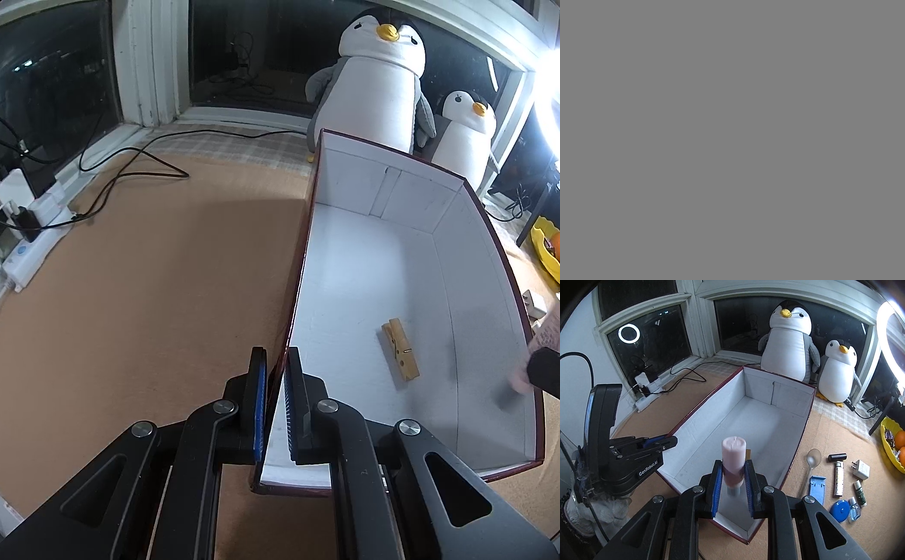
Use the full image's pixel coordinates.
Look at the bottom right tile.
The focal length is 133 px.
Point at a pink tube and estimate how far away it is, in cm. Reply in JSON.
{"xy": [733, 458], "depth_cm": 10.9}
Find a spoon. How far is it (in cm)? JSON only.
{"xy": [811, 467], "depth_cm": 24.2}
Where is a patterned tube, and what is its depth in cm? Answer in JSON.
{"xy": [838, 478], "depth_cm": 20.7}
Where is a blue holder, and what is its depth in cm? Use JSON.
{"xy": [817, 489], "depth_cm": 21.1}
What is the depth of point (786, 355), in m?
0.326
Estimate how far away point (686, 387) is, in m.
0.465
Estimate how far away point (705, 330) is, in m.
0.505
